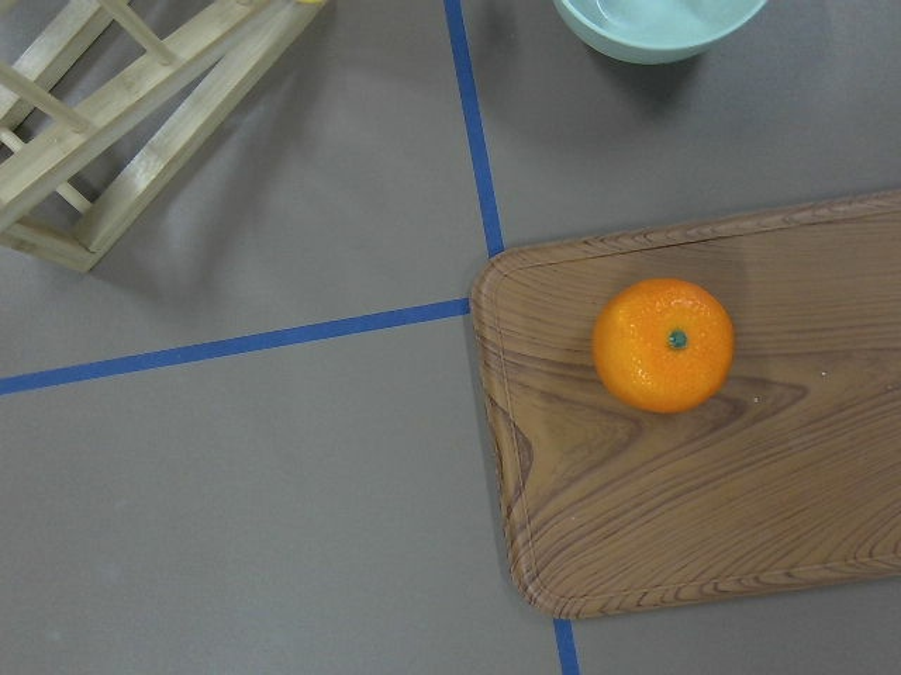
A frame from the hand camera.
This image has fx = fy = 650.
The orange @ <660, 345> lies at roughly 0.329 meters from the camera.
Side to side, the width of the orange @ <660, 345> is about 0.071 meters.
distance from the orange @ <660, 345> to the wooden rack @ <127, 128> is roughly 0.303 meters
